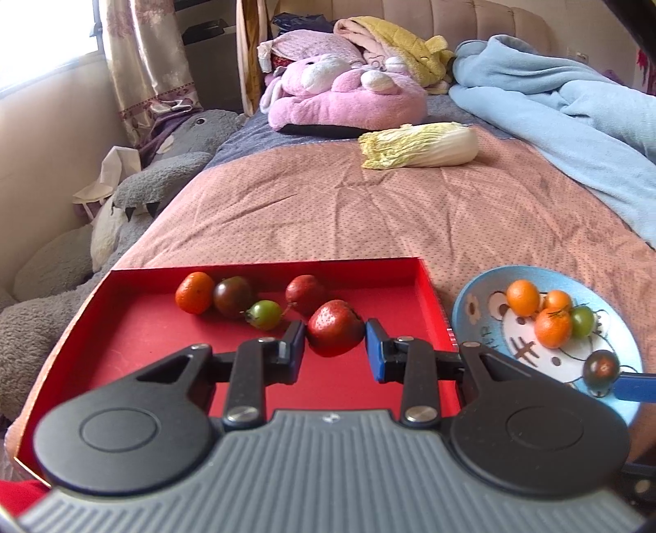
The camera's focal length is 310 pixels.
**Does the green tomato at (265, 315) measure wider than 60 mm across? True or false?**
False

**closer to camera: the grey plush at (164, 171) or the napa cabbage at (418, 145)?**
The napa cabbage is closer to the camera.

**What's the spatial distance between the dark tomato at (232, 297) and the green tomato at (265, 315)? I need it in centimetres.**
The distance is about 3.4 cm.

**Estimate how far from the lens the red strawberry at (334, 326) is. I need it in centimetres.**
Depth: 13.8 cm.

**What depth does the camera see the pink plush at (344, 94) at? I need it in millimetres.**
Its depth is about 569 mm.

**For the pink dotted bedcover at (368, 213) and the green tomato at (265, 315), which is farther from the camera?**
The pink dotted bedcover lies farther out.

